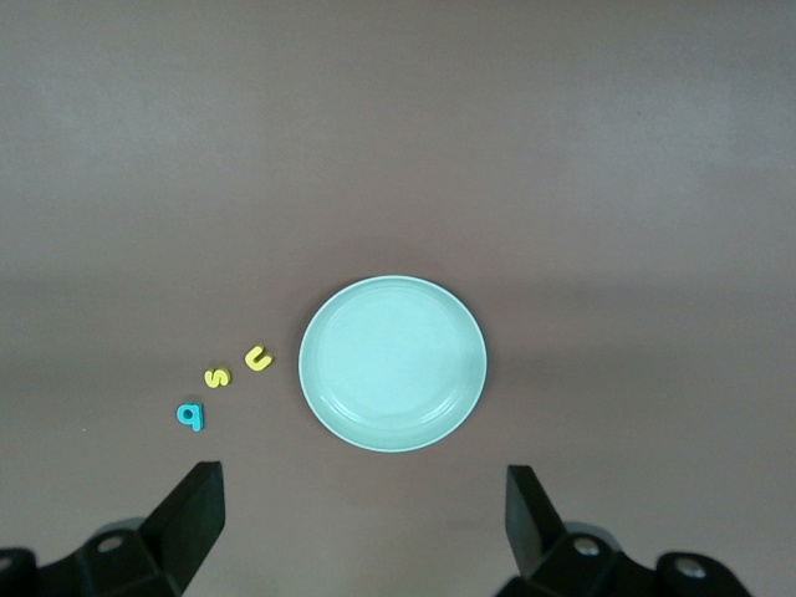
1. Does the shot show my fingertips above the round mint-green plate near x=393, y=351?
nope
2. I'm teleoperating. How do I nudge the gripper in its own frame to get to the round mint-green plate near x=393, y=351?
right 0.6 cm, down 3.8 cm, forward 36.1 cm
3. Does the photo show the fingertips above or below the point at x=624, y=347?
below
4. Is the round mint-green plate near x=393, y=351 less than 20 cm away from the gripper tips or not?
nope
